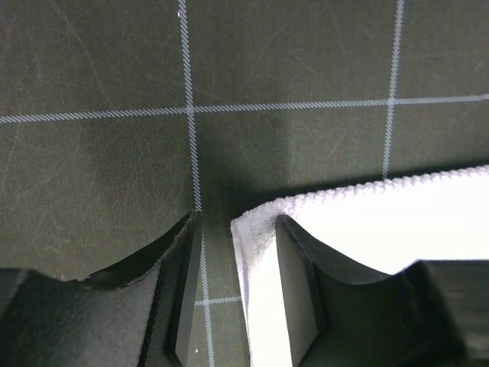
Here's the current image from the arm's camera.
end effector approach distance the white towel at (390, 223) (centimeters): 0.8
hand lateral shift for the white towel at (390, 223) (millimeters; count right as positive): +84
